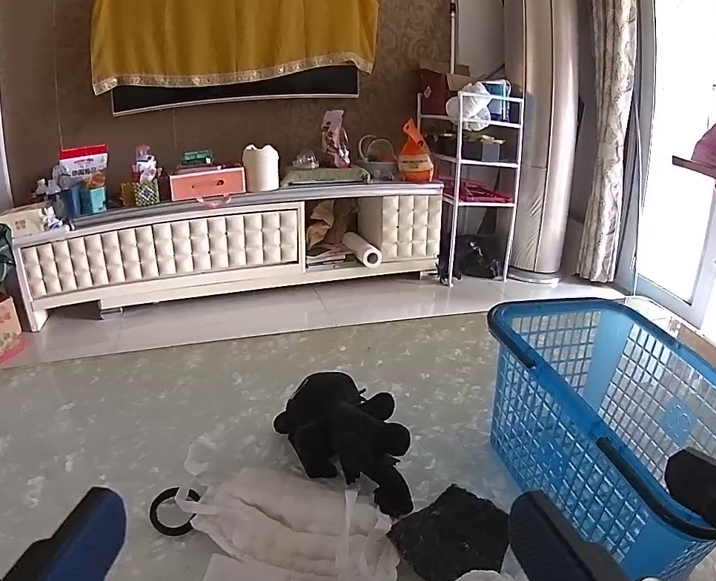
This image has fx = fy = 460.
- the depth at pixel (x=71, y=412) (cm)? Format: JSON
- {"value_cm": 43.4}
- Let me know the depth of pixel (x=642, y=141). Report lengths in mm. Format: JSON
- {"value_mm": 1807}
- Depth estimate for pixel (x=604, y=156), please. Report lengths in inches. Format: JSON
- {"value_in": 72.7}
